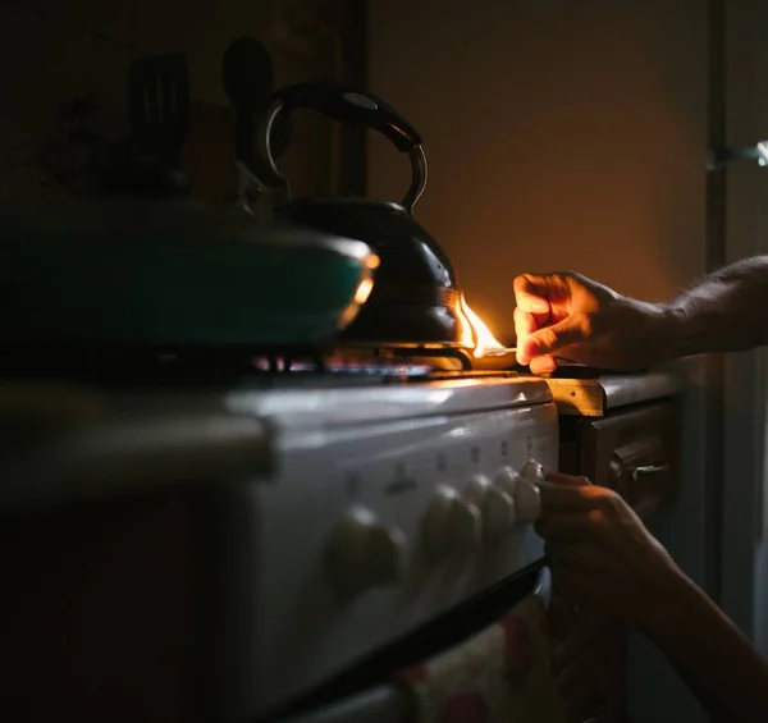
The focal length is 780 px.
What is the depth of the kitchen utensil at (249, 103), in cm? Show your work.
Edge pixels: (236, 38), (262, 180)
Physical span ≈ 21.2 cm
Span in pixels = sqrt((262 - 236)^2 + (180 - 38)^2) = 144 px
Depth = focal length * physical span / span in pixels = 780 * 21.2 / 144 = 114.8 cm
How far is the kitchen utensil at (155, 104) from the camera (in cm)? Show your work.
Edge pixels: (172, 53), (172, 171)
Physical span ≈ 15.2 cm
Span in pixels = 171 - 53 = 118 px
Depth = focal length * physical span / span in pixels = 780 * 15.2 / 118 = 100.5 cm
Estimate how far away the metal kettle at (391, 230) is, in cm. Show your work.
Edge pixels: (320, 82), (388, 343)
Physical span ≈ 25.7 cm
Span in pixels = sqrt((388 - 320)^2 + (343 - 82)^2) = 270 px
Depth = focal length * physical span / span in pixels = 780 * 25.7 / 270 = 74.2 cm
